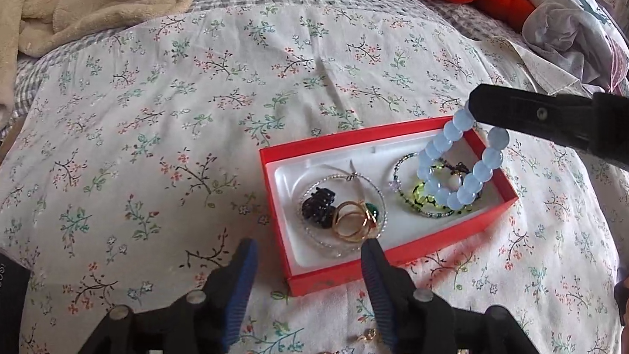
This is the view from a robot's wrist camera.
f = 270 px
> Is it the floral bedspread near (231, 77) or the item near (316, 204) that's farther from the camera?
the floral bedspread
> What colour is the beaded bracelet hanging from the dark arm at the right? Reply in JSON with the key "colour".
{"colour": "light blue"}
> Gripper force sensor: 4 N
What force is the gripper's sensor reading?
The gripper's force sensor reads 4 N.
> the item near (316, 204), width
2.2 centimetres
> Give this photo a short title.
Jewellery on a Flowery Cloth
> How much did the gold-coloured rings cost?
I can't tell what the rings cost from a photo.
